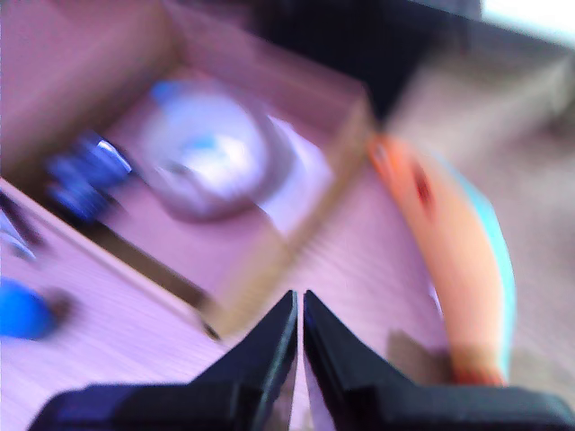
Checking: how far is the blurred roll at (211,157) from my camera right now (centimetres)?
30.7
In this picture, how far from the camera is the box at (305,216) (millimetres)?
295
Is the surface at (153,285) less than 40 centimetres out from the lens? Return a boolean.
true
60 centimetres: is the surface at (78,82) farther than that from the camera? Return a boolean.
false
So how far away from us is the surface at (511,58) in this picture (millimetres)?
429
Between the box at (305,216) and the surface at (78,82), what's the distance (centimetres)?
21.0
